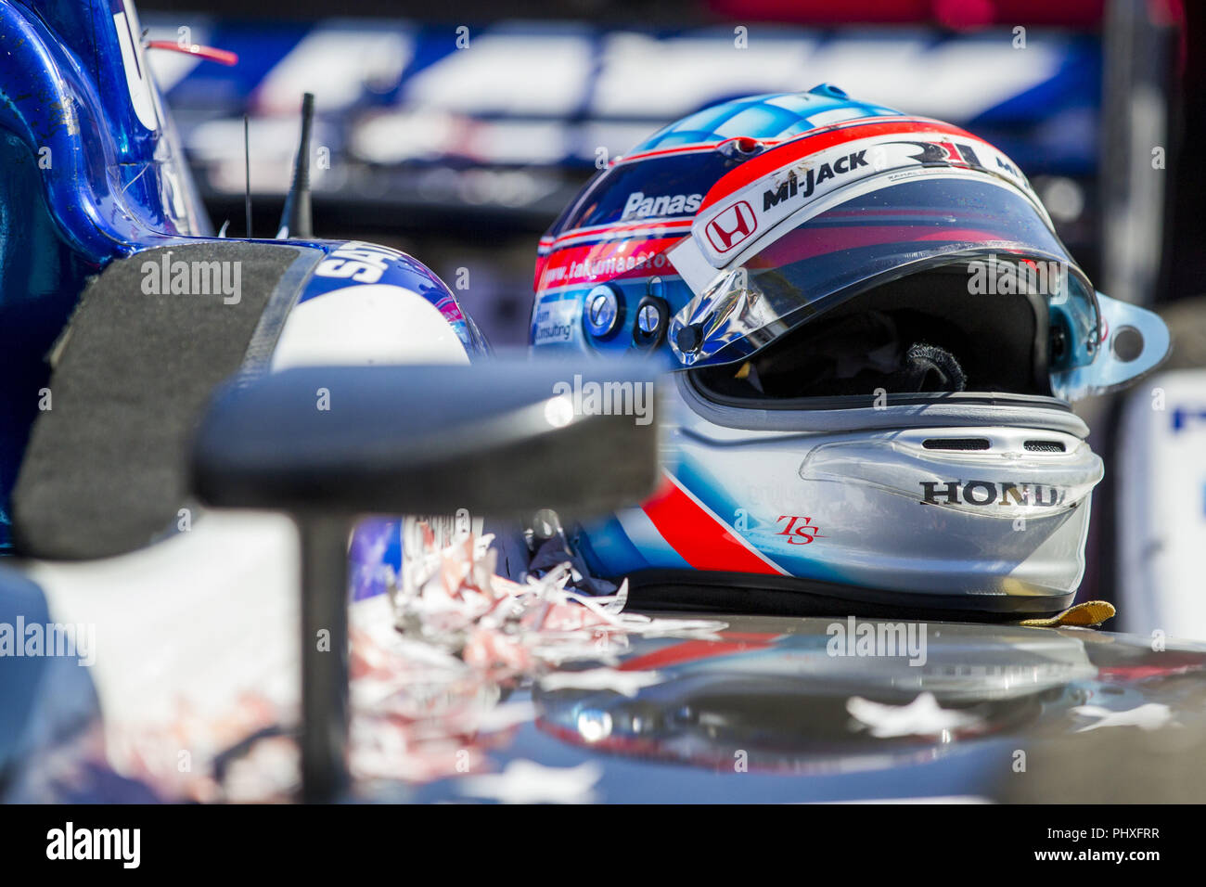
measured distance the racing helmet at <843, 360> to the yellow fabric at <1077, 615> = 190 millimeters
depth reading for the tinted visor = 897 millimeters
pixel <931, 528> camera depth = 900 millimeters
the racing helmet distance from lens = 994 millimeters
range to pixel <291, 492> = 528 millimeters
